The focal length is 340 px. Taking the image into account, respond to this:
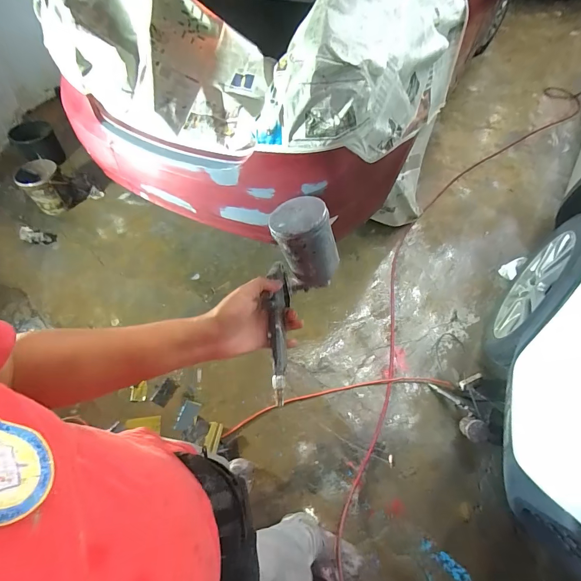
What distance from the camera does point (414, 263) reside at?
6.185 ft

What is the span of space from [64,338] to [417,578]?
1.362 meters

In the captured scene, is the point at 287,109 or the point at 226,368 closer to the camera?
the point at 287,109

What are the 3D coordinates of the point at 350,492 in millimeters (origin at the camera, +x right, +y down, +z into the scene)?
(221, 746, 1262)

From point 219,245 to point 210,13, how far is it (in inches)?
41.29

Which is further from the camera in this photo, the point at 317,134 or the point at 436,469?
the point at 436,469

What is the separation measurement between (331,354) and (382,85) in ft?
3.531

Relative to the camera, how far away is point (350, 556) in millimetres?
1124

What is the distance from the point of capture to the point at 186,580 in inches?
12.25

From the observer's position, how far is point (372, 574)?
3.665 ft

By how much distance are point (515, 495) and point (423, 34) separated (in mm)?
1396

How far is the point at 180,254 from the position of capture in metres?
1.967

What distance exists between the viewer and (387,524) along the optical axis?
121.9 cm

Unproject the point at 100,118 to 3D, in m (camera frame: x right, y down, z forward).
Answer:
(-0.821, -0.742, 1.475)

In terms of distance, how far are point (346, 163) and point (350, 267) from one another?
29.45 inches

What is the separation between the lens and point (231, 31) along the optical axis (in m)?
1.303

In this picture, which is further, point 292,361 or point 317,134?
point 292,361

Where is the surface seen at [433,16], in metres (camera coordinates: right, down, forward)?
(0.484, -0.926, 1.154)

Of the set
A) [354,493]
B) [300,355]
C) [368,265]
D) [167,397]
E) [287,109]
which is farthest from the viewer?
[368,265]

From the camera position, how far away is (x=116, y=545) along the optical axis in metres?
0.277

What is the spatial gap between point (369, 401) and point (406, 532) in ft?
1.508

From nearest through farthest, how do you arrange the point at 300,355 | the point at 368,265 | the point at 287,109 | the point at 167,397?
the point at 287,109 → the point at 167,397 → the point at 300,355 → the point at 368,265

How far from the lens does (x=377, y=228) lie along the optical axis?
1.969 meters
